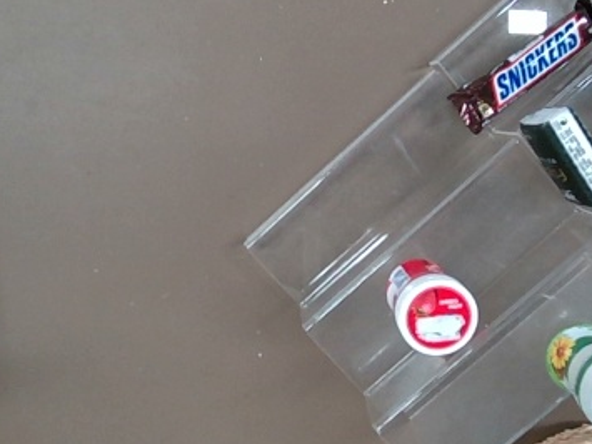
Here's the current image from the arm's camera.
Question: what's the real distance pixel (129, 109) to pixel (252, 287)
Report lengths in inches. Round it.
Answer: Close to 8 inches.

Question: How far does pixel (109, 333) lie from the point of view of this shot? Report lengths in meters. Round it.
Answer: The camera is 0.62 meters from pixel (109, 333).

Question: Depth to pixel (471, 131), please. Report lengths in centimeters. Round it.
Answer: About 56 centimeters from the camera.

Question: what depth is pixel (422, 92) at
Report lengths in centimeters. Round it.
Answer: Its depth is about 57 centimeters.

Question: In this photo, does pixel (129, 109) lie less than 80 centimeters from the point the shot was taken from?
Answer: yep

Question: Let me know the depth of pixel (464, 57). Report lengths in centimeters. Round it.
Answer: The camera is 57 centimeters from pixel (464, 57).

